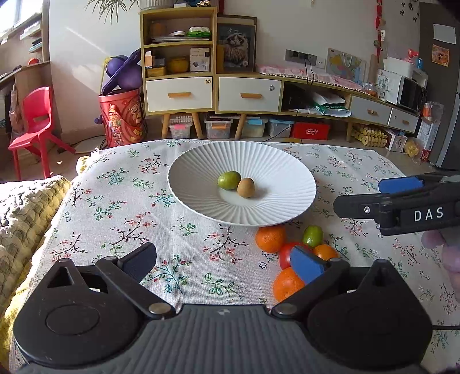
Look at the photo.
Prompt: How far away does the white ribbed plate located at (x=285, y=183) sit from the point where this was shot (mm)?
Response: That's 315 millimeters.

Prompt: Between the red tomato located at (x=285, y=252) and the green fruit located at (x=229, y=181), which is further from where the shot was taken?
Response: The green fruit.

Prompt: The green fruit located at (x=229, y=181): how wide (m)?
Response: Roughly 0.034 meters.

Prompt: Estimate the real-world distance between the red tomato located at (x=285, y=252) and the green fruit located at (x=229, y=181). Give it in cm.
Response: Approximately 13.8 centimeters.

